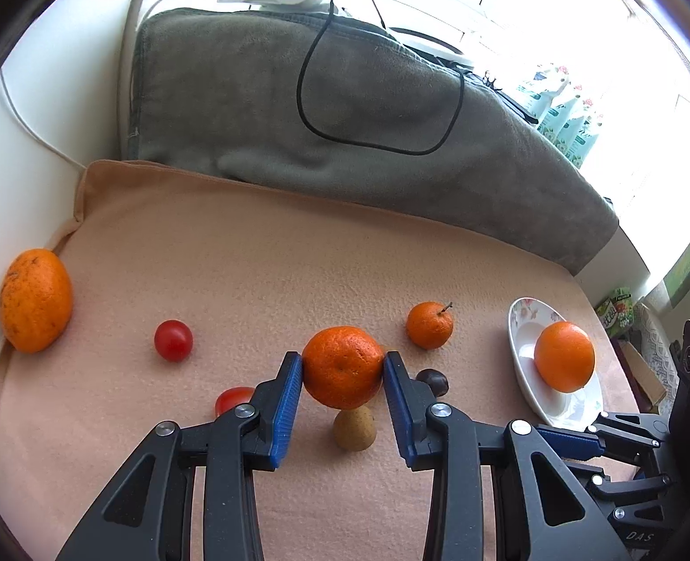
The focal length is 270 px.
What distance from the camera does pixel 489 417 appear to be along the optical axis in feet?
0.57

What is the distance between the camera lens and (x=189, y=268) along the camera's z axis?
0.605 feet

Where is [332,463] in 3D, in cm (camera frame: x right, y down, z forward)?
(-0.7, 10.2, 12.7)

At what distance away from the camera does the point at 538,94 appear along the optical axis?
33.6 cm

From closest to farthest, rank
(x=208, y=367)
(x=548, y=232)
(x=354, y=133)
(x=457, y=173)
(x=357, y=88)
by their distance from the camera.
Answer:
(x=208, y=367) < (x=357, y=88) < (x=354, y=133) < (x=457, y=173) < (x=548, y=232)

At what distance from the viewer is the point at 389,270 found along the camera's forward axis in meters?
0.25

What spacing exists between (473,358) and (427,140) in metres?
0.21

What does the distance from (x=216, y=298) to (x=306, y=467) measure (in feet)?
0.41

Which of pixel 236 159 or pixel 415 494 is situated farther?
pixel 236 159

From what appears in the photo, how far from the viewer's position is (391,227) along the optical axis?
30.2 centimetres

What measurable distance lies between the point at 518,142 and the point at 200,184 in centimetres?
35.5

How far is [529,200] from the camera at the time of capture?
0.31m

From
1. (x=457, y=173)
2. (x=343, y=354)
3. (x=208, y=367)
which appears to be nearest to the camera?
(x=343, y=354)

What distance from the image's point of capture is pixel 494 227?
0.34 m

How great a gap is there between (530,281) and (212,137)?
1.511ft

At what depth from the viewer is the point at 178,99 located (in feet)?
0.62

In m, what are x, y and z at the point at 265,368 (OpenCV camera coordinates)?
(-0.049, 0.054, 0.156)

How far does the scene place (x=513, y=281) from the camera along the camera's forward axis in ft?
1.08

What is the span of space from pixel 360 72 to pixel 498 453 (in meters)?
0.27

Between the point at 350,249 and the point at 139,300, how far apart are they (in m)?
0.19

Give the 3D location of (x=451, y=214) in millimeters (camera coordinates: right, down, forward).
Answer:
(131, -82, 313)

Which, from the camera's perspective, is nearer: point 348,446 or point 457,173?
point 348,446

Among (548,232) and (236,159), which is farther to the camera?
(548,232)
